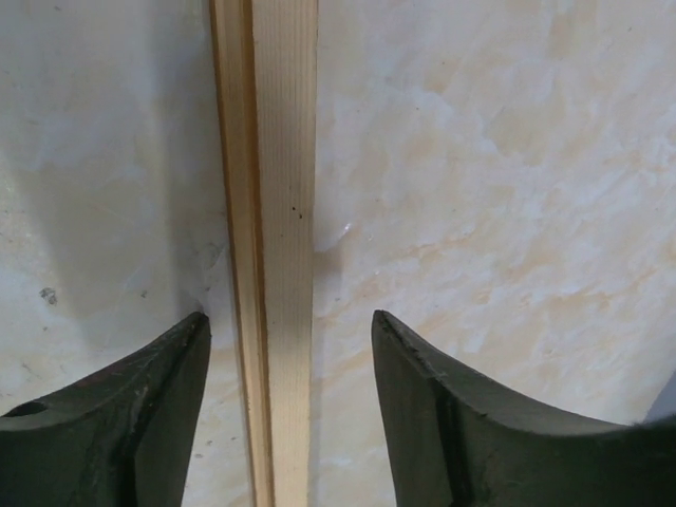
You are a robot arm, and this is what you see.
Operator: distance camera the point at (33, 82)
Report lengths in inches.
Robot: It's roughly 3.8 in from the lens.
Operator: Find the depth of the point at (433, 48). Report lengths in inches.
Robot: Maybe 5.3 in.
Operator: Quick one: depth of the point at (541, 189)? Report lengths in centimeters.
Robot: Looks like 18.7 cm.
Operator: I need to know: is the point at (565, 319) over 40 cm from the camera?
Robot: No
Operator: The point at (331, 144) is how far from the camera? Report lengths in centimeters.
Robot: Around 13.7 cm.
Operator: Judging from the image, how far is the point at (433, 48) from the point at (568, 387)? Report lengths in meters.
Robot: That's roughly 0.238 m.
